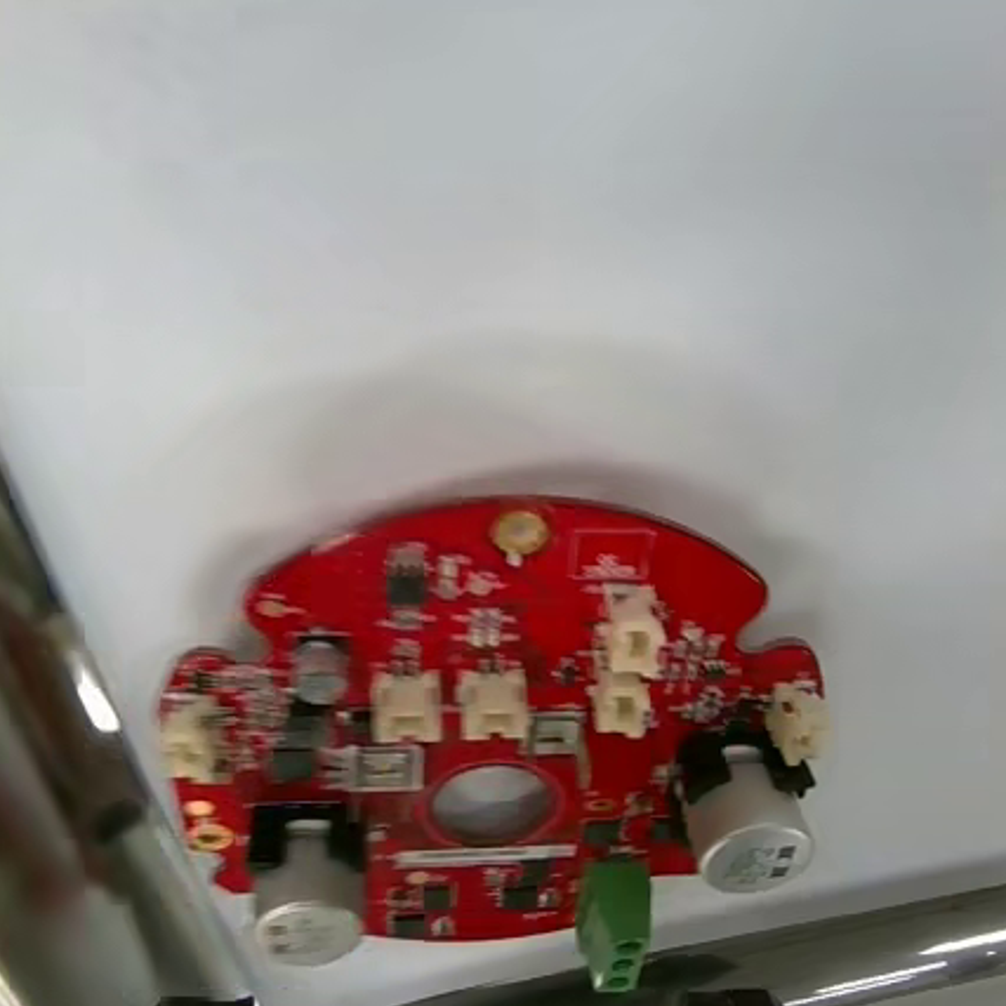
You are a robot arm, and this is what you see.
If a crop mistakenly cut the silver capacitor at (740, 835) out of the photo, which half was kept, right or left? left
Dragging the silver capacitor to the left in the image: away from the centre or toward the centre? toward the centre
